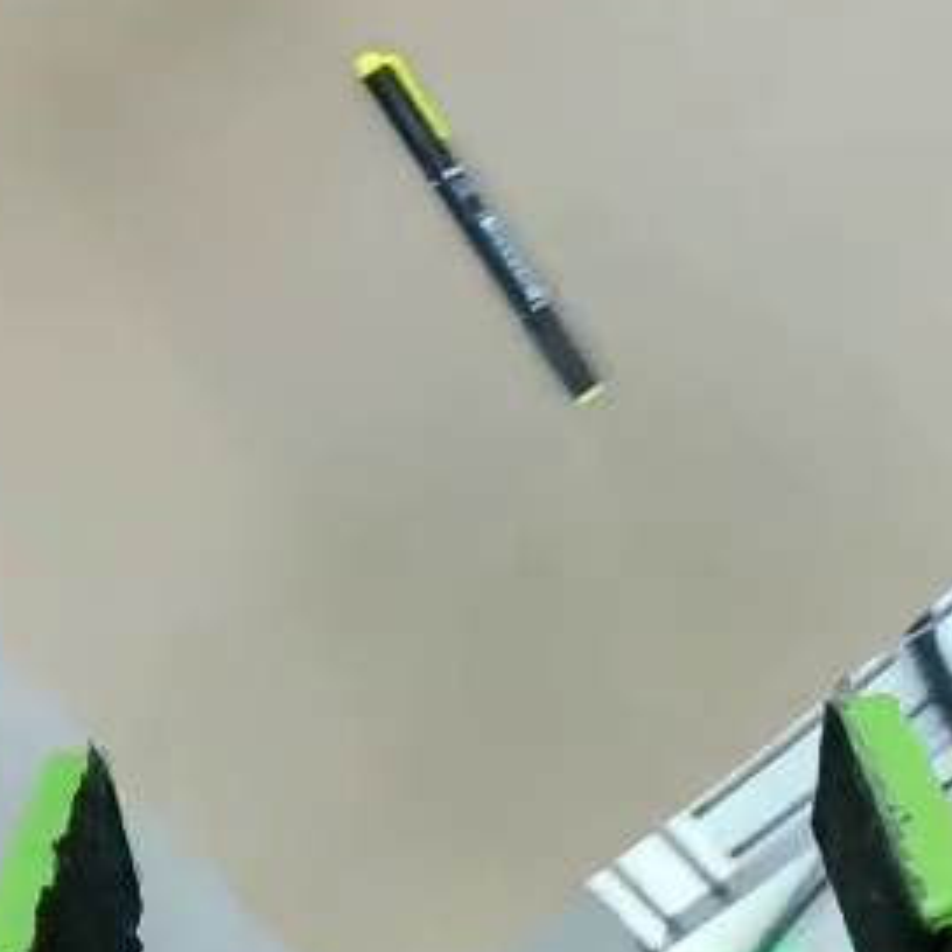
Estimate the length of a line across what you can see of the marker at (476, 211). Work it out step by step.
True size ≈ 13.4 cm
Endpoints: (372, 54), (598, 396)
Size in the image = √((598 - 372)² + (396 - 54)²) = 410 px
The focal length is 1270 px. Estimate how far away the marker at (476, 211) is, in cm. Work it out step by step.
Depth = focal length × true size / size in the image = 1270 × 13.4 / 410 = 41.5 cm
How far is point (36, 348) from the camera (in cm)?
44.2
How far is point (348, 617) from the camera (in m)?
0.43
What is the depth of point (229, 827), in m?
0.45
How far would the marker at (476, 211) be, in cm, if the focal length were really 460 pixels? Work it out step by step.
Depth = focal length × true size / size in the image = 460 × 13.4 / 410 = 15.0 cm
